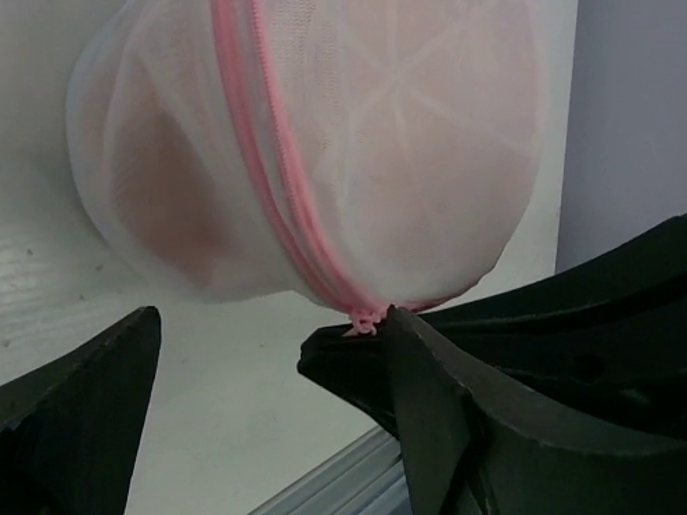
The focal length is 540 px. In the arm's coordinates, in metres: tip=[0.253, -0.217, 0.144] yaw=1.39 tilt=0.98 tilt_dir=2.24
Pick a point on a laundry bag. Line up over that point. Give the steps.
Laundry bag: pixel (295, 179)
Going straight down, the gripper lands at: (75, 239)
Offset right in the picture ≈ -0.003 m
Offset up in the picture ≈ 0.038 m
Picture right, in the arm's axes = (cos(yaw), sin(yaw)) = (cos(1.39), sin(1.39)) = (0.180, 0.984)
Picture up, in the arm's axes = (-sin(yaw), cos(yaw)) = (-0.984, 0.180)
Move = offset right · picture right + offset up · picture up = -0.003 · (0.180, 0.984) + 0.038 · (-0.984, 0.180) = (-0.038, 0.004) m
Goal = tip + move = (0.253, -0.217) + (-0.038, 0.004) = (0.215, -0.213) m
Distance to move = √((-0.038)² + 0.004²) = 0.038 m
Lined up before the move (within 0.02 m)? 0.038 ≥ 0.02, so no
